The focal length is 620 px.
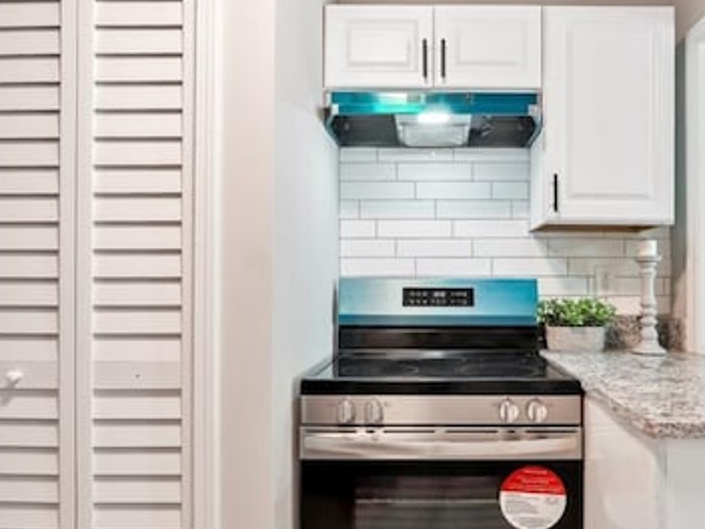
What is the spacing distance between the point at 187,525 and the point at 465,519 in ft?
2.39

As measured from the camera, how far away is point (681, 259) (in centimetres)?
222

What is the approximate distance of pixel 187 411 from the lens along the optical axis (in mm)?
1537

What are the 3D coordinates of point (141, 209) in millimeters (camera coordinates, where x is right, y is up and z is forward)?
(-502, 131, 1591)

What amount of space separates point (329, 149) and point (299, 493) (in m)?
1.22

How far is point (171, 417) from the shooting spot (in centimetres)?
156

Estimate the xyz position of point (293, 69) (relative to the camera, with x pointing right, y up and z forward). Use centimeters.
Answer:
(-15, 53, 176)

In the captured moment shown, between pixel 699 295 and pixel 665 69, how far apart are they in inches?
32.1

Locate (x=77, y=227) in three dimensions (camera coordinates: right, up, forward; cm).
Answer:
(-65, 9, 161)

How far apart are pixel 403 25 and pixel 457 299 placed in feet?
3.30

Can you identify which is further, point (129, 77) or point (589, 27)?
point (589, 27)

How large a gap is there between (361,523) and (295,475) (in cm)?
23

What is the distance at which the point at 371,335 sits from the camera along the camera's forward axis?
2.37 metres

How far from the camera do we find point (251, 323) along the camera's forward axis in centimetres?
152

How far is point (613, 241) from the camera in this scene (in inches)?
94.6

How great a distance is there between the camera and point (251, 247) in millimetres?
1526

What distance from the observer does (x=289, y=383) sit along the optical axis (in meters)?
1.69

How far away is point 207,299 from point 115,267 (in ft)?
0.83

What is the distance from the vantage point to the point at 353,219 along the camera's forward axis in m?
2.52

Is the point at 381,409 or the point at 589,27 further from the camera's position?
the point at 589,27
